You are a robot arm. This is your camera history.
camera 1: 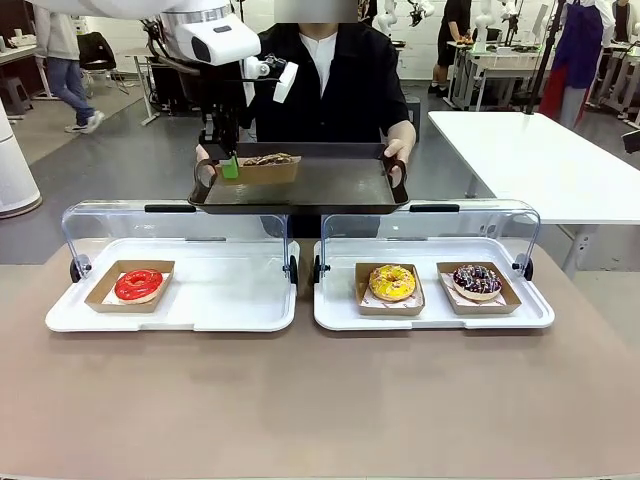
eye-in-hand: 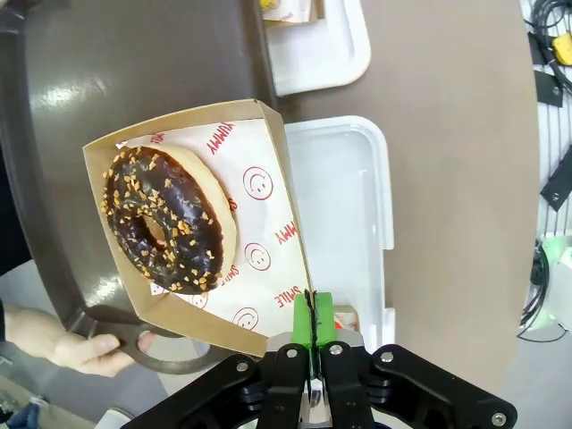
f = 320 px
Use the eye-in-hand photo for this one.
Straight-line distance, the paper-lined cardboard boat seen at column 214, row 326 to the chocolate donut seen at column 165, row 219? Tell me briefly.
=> roughly 8.2 cm
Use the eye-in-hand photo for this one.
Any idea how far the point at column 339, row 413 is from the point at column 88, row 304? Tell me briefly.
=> approx 35.7 cm
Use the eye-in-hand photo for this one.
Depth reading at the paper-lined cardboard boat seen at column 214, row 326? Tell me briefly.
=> I'd say 19.4 cm.
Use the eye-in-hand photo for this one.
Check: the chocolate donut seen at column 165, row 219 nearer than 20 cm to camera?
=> yes
